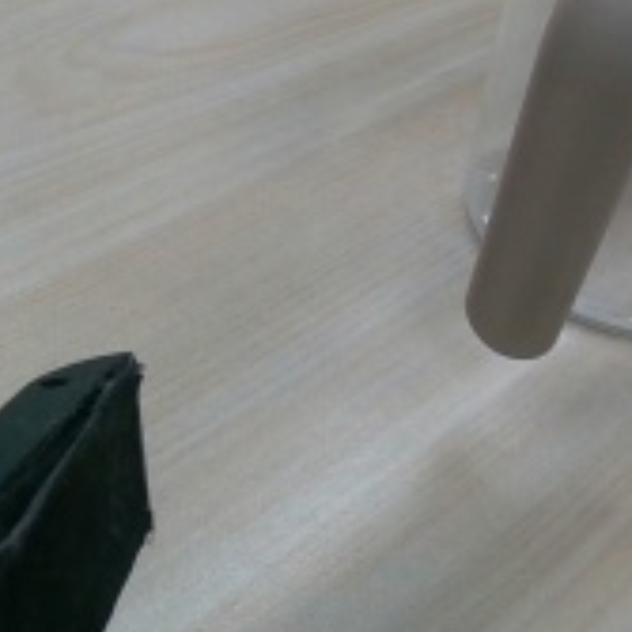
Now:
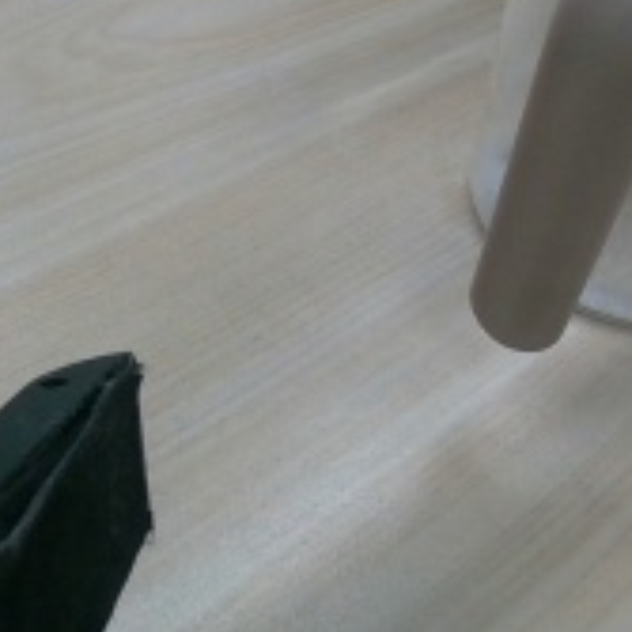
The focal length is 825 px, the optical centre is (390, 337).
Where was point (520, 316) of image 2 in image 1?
[514, 323]
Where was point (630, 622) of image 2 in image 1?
[623, 624]
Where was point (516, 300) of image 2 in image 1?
[511, 308]
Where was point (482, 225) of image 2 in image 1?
[478, 234]
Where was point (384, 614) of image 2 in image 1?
[381, 617]
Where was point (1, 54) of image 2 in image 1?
[4, 66]
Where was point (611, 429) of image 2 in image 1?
[605, 435]
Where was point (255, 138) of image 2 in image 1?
[254, 148]
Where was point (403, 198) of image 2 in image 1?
[399, 207]
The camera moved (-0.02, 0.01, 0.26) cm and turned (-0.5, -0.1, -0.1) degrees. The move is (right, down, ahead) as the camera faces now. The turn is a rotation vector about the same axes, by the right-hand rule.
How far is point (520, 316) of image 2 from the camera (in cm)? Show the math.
Same point in image 1: (514, 323)
Lens distortion: small
With the camera's turn undone = (514, 323) rotated by (0.5, 0.1, 0.1) degrees = (516, 316)
Parallax in x = 516 - 520 = -4 px, too small to triangulate
Depth ~ 13.4 cm
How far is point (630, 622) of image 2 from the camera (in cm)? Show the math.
Same point in image 1: (623, 624)
Lens distortion: small
With the camera's turn undone = (623, 624) rotated by (0.5, 0.1, 0.1) degrees = (623, 616)
Parallax in x = 623 - 630 = -7 px, too small to triangulate
Depth ~ 13.9 cm
